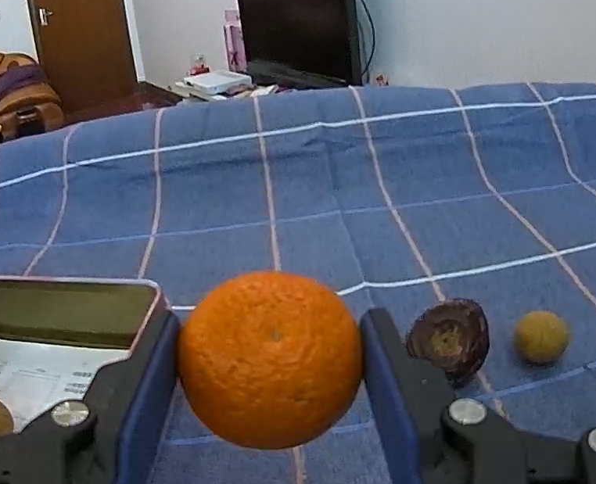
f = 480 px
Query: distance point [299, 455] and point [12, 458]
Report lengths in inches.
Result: Approx. 5.3 inches.
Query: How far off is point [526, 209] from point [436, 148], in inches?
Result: Approx. 3.8 inches.
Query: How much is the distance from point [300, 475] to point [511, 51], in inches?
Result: Approx. 52.4 inches.
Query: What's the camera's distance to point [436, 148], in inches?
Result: Approx. 15.1 inches.
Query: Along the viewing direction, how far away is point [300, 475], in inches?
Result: Approx. 6.9 inches.
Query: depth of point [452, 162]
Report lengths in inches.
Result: Approx. 15.0 inches.
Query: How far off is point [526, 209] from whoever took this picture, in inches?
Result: Approx. 13.0 inches.
